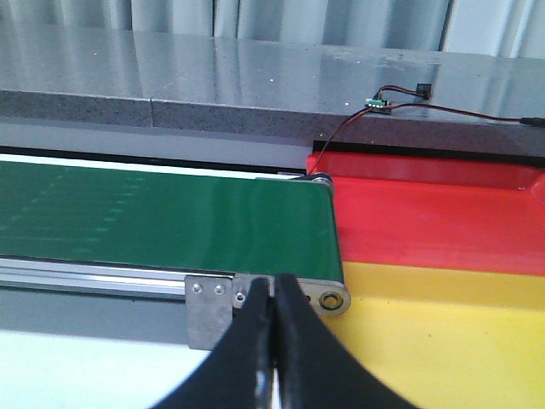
- With respect to the TCP, which is closer, the yellow tray seen at [443, 333] or the red tray seen at [434, 221]?
a. the red tray
b. the yellow tray
- b
